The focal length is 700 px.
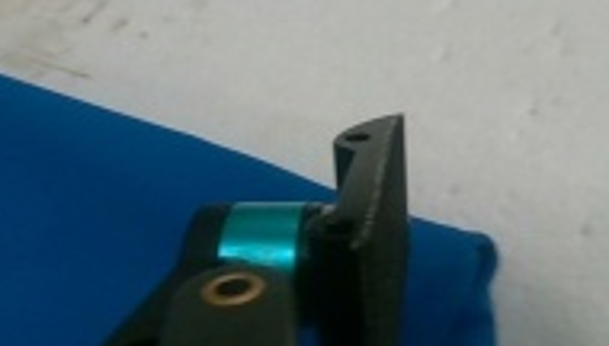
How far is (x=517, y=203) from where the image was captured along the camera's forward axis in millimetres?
140

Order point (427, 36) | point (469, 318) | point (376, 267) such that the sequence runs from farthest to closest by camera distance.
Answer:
point (427, 36) → point (469, 318) → point (376, 267)

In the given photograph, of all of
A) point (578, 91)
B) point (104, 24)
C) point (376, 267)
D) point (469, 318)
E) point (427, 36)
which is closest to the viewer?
point (376, 267)

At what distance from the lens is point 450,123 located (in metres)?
0.16

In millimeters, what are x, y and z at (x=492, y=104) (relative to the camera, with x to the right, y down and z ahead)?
(43, -16, 157)

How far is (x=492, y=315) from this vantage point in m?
0.13

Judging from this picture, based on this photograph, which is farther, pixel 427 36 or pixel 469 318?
pixel 427 36

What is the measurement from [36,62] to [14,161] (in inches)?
1.36

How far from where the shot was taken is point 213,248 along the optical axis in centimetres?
8.6

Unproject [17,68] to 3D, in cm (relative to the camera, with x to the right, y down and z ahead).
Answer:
(-7.2, -2.7, 20.0)

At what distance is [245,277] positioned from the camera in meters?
0.08

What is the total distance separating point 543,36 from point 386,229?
10.0 centimetres

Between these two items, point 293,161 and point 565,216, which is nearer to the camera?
point 565,216

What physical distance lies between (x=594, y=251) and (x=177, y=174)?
9.1 cm

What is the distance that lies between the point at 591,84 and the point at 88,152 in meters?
0.12

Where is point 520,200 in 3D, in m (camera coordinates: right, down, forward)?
(0.045, 0.006, 0.140)

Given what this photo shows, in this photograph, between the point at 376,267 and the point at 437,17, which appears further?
the point at 437,17

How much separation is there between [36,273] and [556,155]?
0.11 meters

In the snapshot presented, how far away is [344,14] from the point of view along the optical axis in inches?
7.27

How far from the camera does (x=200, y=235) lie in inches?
3.48

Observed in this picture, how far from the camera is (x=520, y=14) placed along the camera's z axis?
171mm

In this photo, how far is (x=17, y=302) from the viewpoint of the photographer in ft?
0.51
